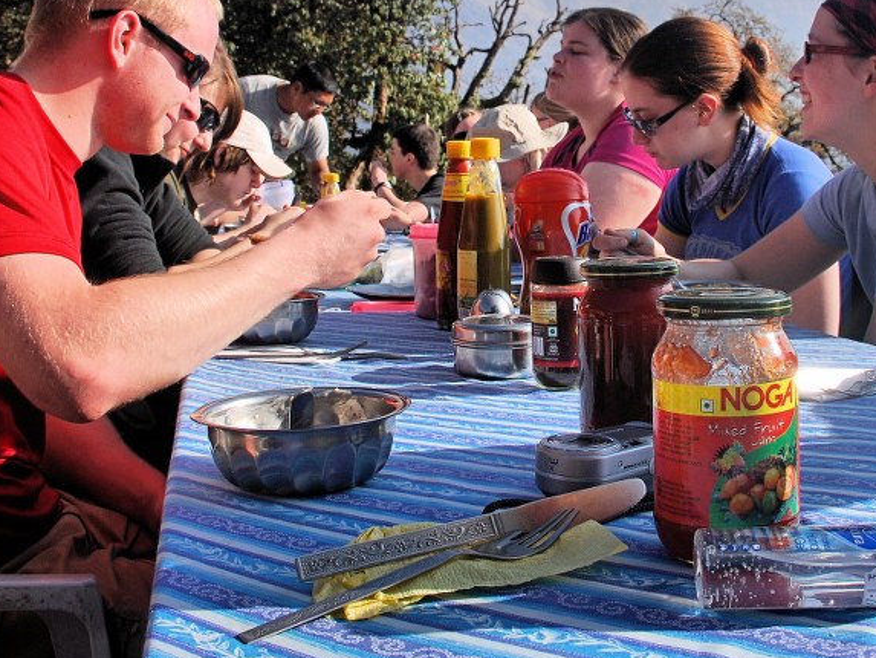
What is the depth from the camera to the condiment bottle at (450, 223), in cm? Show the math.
Edge pixels: (457, 140), (444, 329)
Actual span across the line of sight ~ 24.7 cm
Span in the image = sqrt((457 - 444)**2 + (329 - 140)**2) = 189 px
Focal length ~ 1180 px
Distance = focal length * actual span / span in the image = 1180 * 24.7 / 189 = 154.2 cm
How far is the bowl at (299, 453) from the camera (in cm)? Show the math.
Edge pixels: (191, 417), (409, 403)
Actual span across the line of sight ~ 13.5 cm
Span in the image = sqrt((409 - 191)**2 + (417 - 403)**2) = 218 px
Distance = focal length * actual span / span in the image = 1180 * 13.5 / 218 = 73.1 cm
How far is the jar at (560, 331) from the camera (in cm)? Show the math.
Edge pixels: (559, 256), (550, 390)
Actual span across the line of sight ~ 12.0 cm
Span in the image = sqrt((559 - 550)**2 + (390 - 256)**2) = 134 px
Distance = focal length * actual span / span in the image = 1180 * 12.0 / 134 = 105.7 cm
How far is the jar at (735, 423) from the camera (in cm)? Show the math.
Edge pixels: (690, 285), (690, 561)
Actual span across the line of sight ~ 14.3 cm
Span in the image = 561 - 285 = 276 px
Distance = focal length * actual span / span in the image = 1180 * 14.3 / 276 = 61.1 cm
